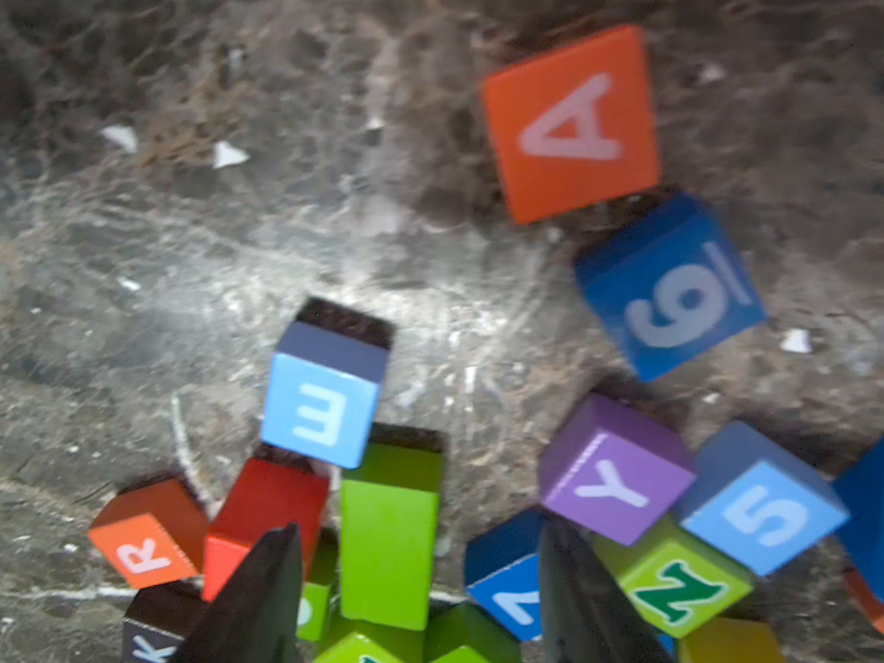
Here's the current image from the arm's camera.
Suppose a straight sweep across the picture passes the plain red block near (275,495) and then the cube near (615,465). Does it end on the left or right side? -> right
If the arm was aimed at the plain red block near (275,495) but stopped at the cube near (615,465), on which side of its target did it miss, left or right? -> right
